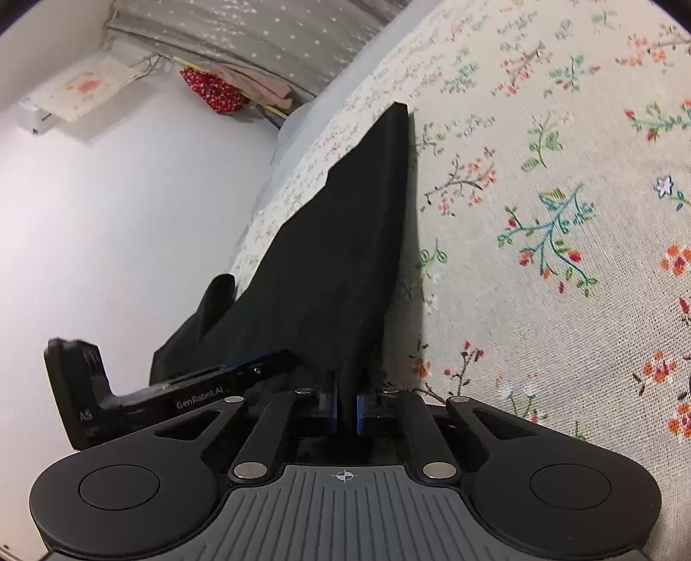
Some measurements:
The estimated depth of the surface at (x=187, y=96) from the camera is seventy-four inches.
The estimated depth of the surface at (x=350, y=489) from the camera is two inches.
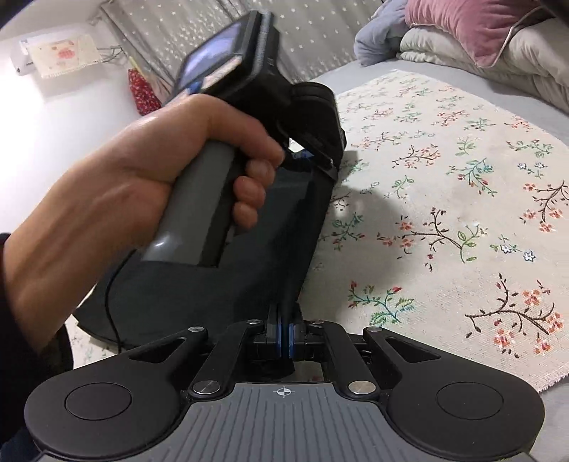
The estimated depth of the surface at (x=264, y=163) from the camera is seven inches.
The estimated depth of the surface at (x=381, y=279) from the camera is seven inches.
